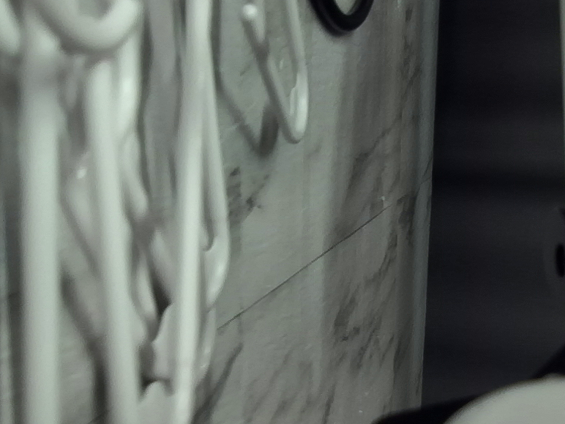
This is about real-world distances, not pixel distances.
direct distance pixel (406, 61)–pixel (447, 157)	30.5 centimeters
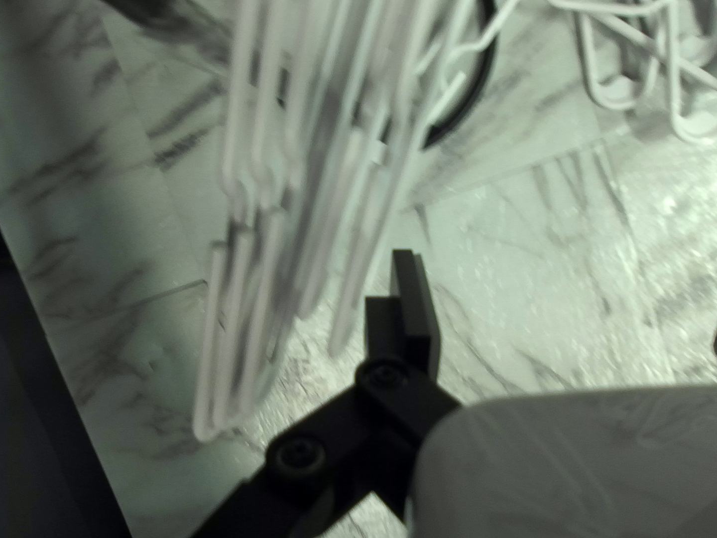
direct distance pixel (357, 253)–pixel (493, 406)	32.5 centimeters
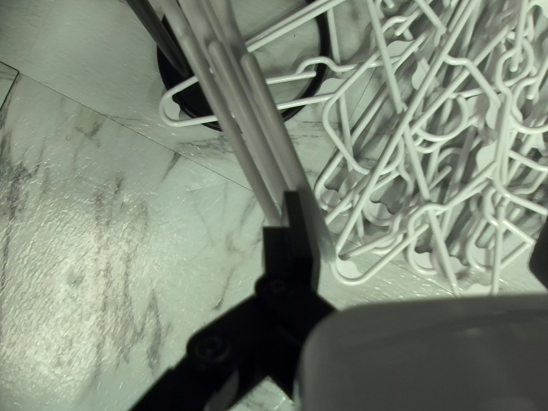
direct distance pixel (389, 23)–pixel (5, 274)	42.6 centimeters
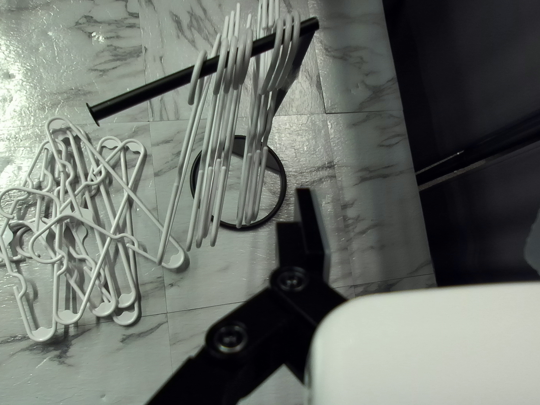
direct distance pixel (377, 341)–the dark curtain at (535, 45)	73.1 centimeters
